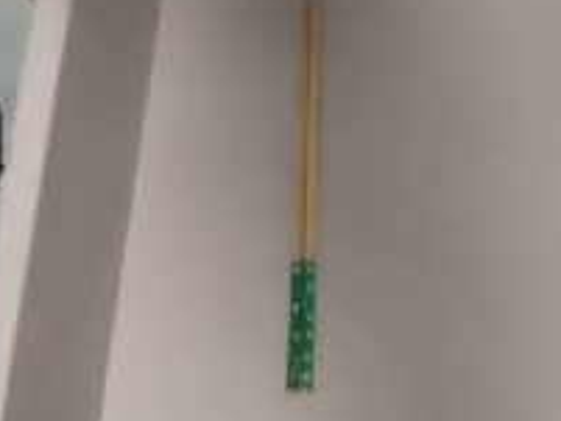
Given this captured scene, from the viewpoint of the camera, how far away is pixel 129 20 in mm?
516

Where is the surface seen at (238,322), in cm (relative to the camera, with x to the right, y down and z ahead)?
(-2.5, 6.7, 56.2)

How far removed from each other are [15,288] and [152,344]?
5.69 inches

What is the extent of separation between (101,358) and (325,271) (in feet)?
0.470

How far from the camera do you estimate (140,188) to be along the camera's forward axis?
1.829 ft

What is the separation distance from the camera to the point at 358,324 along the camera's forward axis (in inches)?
22.06

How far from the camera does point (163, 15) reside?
0.567 m

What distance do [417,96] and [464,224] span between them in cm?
8.6

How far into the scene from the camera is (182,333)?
21.70 inches

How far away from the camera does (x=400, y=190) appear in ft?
1.875

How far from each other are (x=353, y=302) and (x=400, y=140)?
0.106 meters

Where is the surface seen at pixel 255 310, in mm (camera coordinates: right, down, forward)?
(-15, 61, 564)

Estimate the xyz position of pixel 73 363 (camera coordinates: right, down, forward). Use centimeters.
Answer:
(-10.9, 8.1, 48.9)

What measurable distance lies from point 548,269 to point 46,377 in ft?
0.980

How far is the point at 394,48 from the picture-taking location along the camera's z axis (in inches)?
22.71

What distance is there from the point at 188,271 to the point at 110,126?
0.351 feet

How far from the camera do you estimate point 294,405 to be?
55.0 cm

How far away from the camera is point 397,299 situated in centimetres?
56.1
